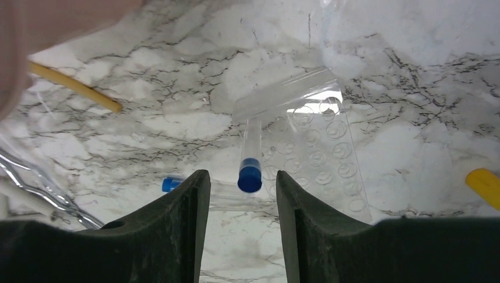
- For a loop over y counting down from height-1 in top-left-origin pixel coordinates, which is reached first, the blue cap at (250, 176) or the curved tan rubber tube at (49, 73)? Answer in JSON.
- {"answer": "the blue cap"}
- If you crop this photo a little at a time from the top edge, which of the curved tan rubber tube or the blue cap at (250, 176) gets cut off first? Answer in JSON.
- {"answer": "the curved tan rubber tube"}
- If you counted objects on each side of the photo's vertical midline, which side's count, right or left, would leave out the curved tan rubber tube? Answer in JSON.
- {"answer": "right"}
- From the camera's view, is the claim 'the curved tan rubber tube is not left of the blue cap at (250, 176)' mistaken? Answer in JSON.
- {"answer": "yes"}
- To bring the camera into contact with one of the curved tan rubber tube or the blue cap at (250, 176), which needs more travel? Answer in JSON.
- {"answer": "the curved tan rubber tube"}
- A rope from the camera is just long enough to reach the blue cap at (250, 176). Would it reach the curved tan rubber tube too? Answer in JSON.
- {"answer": "no"}
